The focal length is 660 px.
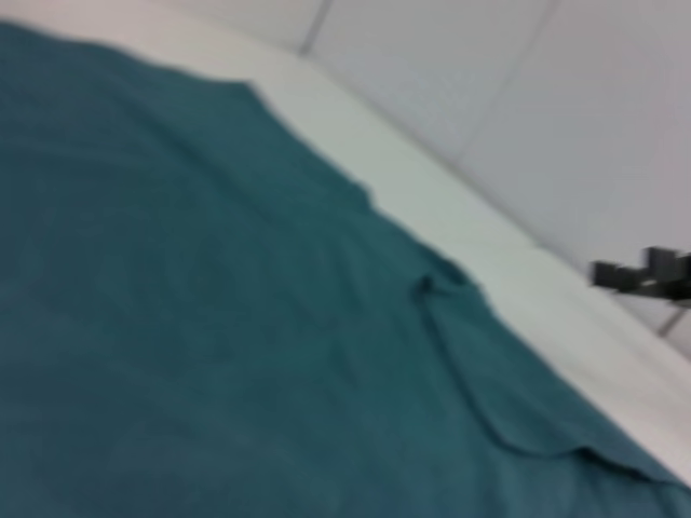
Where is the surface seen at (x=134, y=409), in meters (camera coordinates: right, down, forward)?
(-0.090, 0.065, 0.292)

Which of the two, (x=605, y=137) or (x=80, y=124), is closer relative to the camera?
(x=80, y=124)

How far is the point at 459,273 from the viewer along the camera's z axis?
617 millimetres

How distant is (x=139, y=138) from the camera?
1.758 feet

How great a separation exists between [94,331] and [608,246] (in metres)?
0.747

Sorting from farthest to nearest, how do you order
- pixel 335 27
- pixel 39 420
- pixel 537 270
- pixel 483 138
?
pixel 335 27, pixel 483 138, pixel 537 270, pixel 39 420

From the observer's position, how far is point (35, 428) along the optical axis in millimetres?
258

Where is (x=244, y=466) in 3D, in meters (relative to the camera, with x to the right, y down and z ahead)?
(-0.042, 0.091, 0.296)

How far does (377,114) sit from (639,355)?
23.28 inches

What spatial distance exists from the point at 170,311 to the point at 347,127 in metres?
0.628

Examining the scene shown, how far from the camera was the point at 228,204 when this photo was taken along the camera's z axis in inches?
20.28

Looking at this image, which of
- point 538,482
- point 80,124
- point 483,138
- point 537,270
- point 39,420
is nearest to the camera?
point 39,420

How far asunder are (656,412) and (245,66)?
26.63 inches

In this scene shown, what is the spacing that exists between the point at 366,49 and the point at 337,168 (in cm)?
52.3

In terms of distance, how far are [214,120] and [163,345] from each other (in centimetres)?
37.4

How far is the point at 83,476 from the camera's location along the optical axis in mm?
251

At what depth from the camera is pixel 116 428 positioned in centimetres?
27.7

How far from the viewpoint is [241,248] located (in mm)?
465

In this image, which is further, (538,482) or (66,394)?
(538,482)

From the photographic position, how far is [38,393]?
0.897ft

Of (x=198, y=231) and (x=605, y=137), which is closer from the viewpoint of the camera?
(x=198, y=231)

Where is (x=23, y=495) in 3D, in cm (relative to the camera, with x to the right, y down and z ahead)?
(-11.0, 8.1, 23.1)

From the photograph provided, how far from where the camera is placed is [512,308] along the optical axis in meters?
0.657
